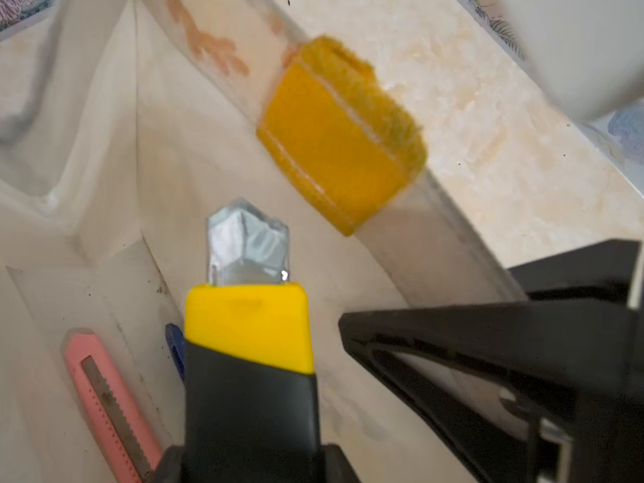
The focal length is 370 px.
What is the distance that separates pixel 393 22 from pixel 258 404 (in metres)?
0.438

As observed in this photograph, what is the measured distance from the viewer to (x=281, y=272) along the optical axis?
0.094 metres

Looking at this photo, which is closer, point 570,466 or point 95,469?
point 570,466

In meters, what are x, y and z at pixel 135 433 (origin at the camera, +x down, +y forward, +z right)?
(0.119, 0.224, -0.123)

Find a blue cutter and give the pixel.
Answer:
(175, 345)

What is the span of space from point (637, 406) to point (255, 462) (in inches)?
2.87

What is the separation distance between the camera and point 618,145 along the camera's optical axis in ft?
1.820

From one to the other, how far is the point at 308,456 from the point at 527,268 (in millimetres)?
89

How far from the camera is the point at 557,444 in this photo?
0.102m

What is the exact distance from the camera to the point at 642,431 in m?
0.080

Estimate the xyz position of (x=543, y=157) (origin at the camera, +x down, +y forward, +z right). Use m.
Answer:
(-0.082, 0.453, 0.229)

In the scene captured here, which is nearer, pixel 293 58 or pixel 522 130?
pixel 293 58

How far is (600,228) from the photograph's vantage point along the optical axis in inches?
17.89

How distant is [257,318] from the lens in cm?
8.4

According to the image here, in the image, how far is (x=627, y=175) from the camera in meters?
0.568

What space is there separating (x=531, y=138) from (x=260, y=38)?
17.29 inches

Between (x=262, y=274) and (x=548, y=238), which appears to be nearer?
(x=262, y=274)

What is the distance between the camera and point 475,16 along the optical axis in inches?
21.69

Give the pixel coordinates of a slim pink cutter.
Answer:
(111, 412)

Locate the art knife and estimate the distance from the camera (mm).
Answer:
(250,337), 82 mm
